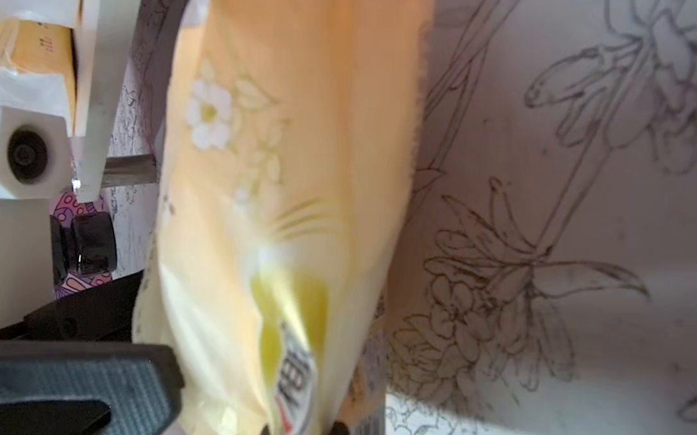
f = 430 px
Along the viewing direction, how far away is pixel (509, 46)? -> About 0.103 m
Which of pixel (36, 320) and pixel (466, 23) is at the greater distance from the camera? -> Pixel (36, 320)
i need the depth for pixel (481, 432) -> About 0.125 m
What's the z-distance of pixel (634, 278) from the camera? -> About 0.090 m
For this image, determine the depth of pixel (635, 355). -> About 0.092 m
